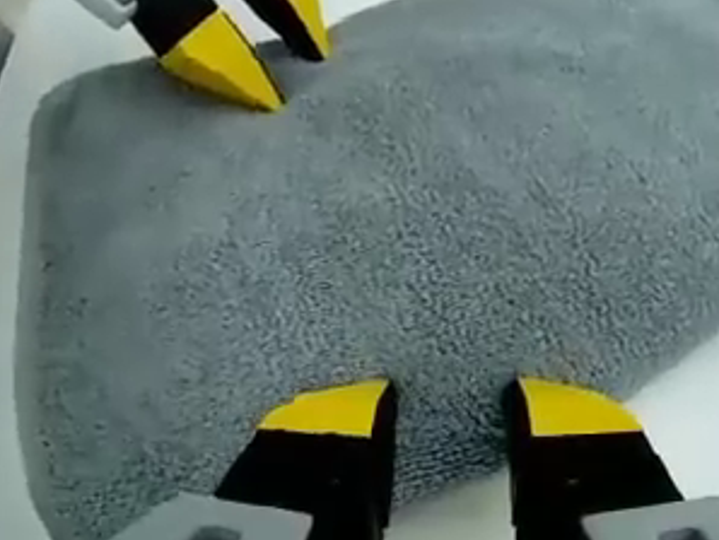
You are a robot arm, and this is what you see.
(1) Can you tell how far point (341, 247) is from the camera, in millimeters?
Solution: 151
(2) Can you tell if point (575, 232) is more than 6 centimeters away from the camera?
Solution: yes
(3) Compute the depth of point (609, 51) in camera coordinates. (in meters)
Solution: 0.183
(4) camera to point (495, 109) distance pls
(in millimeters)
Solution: 172
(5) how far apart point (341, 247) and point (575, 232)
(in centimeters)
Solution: 7.0
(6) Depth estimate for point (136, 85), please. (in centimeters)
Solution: 19.8
